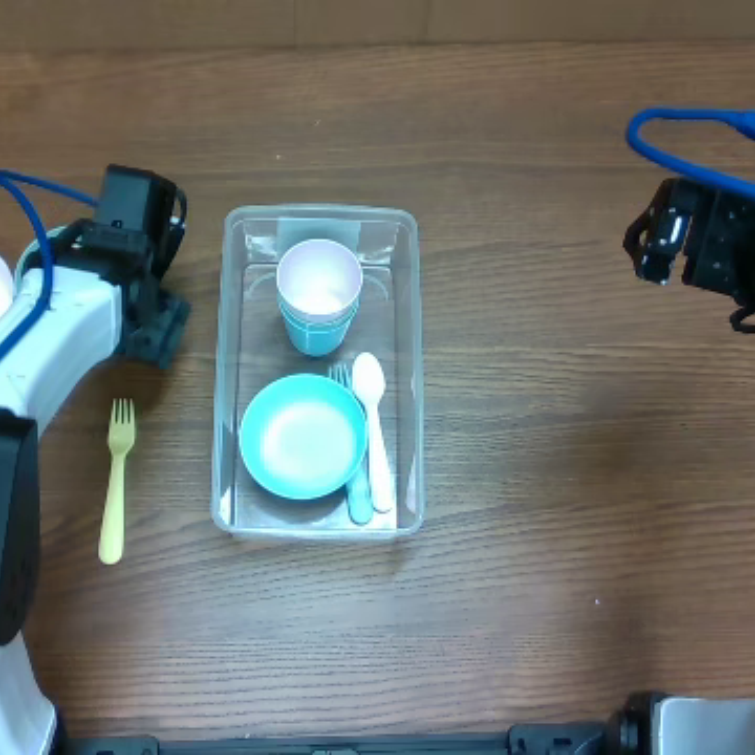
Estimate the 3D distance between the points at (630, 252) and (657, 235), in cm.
5.7
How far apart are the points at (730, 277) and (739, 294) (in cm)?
1.3
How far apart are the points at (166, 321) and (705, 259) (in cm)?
44.6
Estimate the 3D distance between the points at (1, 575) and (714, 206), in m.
0.477
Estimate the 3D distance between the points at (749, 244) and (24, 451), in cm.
45.0
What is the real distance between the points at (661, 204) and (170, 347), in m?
0.438
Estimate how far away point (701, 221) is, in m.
0.616
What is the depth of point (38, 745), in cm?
66.4
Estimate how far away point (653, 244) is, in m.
0.622
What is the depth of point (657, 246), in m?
0.622
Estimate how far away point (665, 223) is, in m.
0.622
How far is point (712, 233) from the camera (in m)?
0.606
